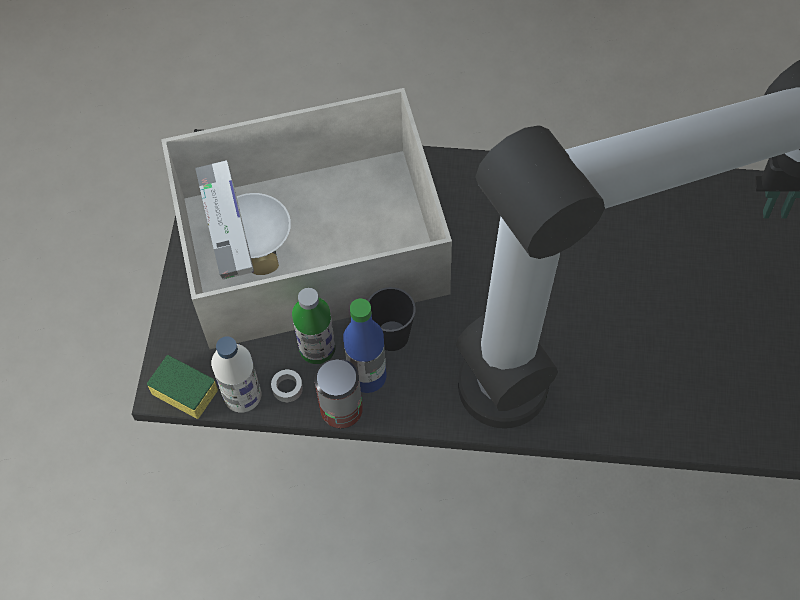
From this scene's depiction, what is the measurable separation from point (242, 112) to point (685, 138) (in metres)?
1.712

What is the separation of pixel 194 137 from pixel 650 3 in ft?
5.341

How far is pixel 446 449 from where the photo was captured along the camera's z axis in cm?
264.0

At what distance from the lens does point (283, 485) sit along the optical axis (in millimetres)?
2610

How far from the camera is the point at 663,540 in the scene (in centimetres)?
253.7

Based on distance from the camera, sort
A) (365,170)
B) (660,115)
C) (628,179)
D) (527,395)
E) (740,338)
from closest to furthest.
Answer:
(628,179)
(527,395)
(740,338)
(365,170)
(660,115)

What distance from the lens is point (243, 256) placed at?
1.947 meters

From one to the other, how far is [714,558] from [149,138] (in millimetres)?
1631

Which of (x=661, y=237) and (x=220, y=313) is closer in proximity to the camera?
(x=220, y=313)

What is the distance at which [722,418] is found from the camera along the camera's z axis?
1.927 m

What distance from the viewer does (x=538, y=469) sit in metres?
2.615

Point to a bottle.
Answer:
(313, 327)

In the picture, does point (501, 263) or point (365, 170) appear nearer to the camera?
point (501, 263)

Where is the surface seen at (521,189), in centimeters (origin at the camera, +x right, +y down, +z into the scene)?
(14.0, -12.7, 143.3)

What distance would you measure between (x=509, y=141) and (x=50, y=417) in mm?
1585

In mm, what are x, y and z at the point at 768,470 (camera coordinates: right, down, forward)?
(558, 258, 1888)

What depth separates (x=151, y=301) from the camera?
2823mm

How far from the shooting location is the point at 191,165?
2059 millimetres
